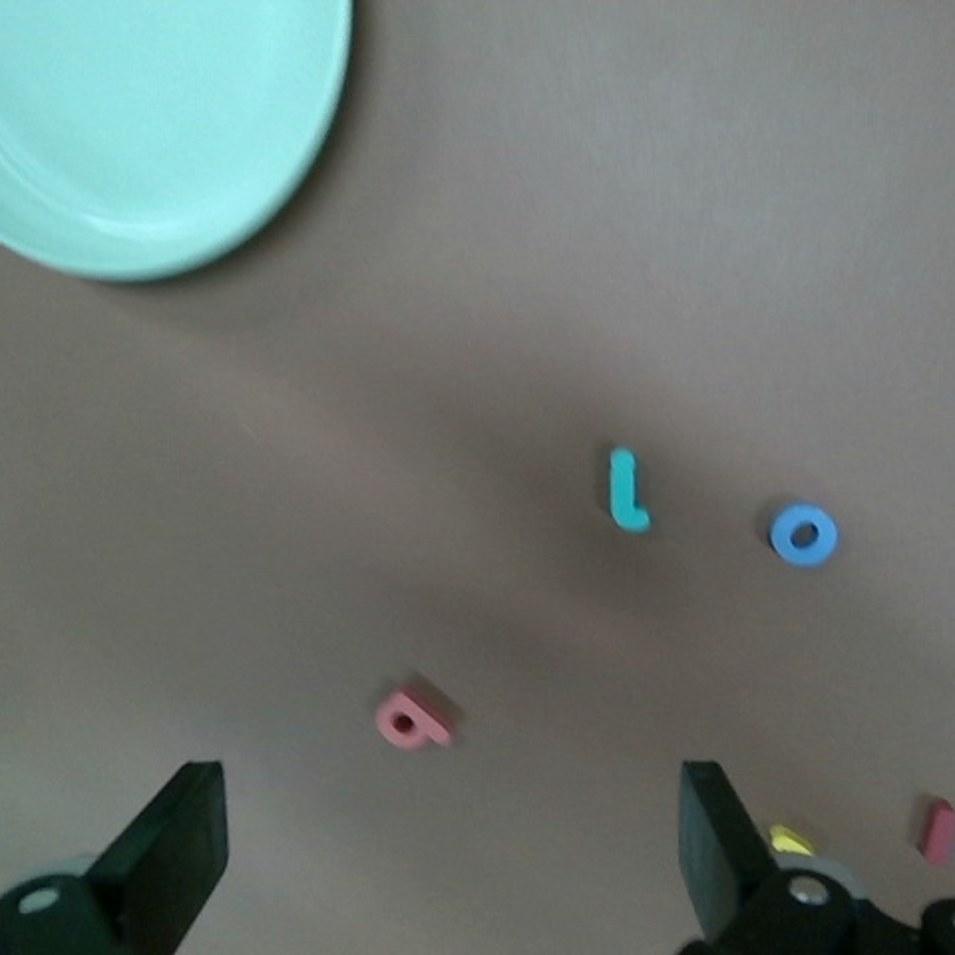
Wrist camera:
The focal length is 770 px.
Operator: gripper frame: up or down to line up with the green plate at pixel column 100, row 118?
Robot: up
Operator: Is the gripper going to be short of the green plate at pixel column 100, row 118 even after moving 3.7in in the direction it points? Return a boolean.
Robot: true
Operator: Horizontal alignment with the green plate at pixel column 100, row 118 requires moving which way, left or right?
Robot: left
